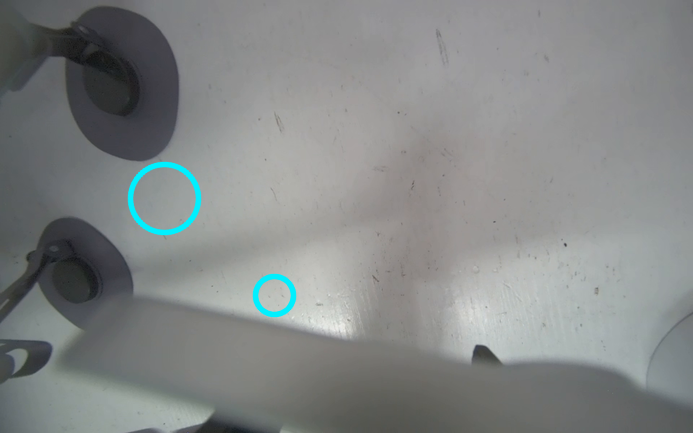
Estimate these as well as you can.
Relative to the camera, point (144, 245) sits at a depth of 173 mm.
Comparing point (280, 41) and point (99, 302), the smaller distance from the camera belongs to point (280, 41).
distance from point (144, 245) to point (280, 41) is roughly 161 mm
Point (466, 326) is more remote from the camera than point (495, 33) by 25 mm.
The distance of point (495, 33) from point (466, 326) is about 149 mm.
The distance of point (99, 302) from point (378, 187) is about 232 mm.
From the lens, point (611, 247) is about 129 mm away.
